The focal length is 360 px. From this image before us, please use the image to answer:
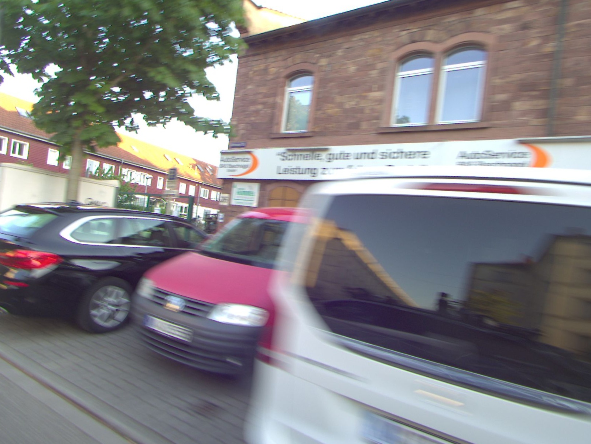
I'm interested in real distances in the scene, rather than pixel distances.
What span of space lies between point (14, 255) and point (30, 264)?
0.29 m

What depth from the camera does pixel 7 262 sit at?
3.64 m

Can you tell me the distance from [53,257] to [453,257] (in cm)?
394

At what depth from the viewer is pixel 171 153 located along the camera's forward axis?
44.6m

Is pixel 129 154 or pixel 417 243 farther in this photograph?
pixel 129 154

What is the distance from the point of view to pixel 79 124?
6.74m

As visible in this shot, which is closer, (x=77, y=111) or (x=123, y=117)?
(x=77, y=111)

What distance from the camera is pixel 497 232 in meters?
1.53

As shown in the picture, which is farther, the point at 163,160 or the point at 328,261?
the point at 163,160

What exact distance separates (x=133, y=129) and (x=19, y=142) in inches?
996

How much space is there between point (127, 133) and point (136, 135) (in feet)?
0.59

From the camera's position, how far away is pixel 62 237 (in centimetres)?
389

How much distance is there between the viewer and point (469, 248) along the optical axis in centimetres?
152

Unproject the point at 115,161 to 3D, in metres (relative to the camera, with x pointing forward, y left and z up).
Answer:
(33.82, 17.03, 5.45)

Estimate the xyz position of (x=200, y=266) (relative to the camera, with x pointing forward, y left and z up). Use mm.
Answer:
(3892, 1036, -460)

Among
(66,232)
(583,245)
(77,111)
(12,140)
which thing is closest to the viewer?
(583,245)

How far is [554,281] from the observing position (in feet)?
4.49

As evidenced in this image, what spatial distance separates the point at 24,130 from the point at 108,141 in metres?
27.1

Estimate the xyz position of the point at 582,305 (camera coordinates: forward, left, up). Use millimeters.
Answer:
(1323, -1007, -282)

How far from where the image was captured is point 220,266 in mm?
3862

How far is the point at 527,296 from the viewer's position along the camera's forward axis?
138 centimetres

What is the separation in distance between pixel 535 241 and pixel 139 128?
325 inches

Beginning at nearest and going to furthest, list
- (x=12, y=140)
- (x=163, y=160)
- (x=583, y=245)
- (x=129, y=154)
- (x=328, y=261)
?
(x=583, y=245), (x=328, y=261), (x=12, y=140), (x=129, y=154), (x=163, y=160)
